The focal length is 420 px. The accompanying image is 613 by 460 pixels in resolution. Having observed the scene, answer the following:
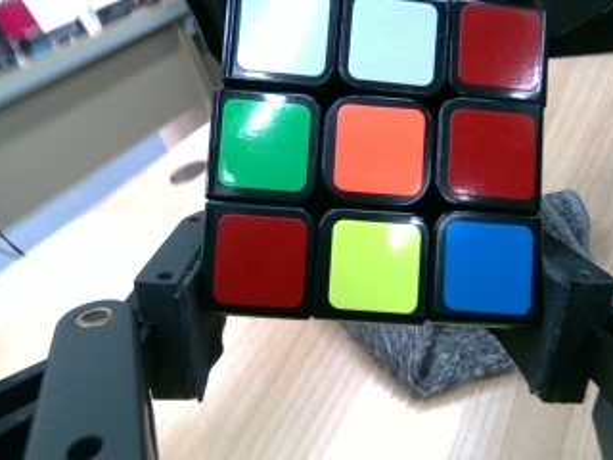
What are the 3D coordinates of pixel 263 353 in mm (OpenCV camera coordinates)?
(-25, 71, 239)

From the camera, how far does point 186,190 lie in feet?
1.44

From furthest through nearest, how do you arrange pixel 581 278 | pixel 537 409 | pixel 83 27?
1. pixel 83 27
2. pixel 537 409
3. pixel 581 278

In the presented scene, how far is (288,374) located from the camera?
22.2 centimetres

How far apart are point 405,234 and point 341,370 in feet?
0.52

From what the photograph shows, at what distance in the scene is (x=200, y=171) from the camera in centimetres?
46.7

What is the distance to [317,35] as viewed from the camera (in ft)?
0.25

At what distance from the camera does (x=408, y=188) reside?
2.98 inches

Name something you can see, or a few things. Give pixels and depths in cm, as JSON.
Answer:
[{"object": "long desk", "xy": [25, 87], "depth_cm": 131.7}]

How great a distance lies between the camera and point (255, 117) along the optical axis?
2.95 inches

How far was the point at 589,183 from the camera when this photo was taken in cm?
26.8

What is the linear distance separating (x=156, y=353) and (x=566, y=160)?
313mm

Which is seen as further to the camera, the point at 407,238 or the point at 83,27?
the point at 83,27

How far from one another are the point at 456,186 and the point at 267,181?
3.4 cm

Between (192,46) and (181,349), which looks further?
(192,46)

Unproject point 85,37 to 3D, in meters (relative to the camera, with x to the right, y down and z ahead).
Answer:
(-0.808, -0.704, 1.511)

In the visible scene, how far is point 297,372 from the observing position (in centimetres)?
22.2

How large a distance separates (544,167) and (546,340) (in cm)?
26.2
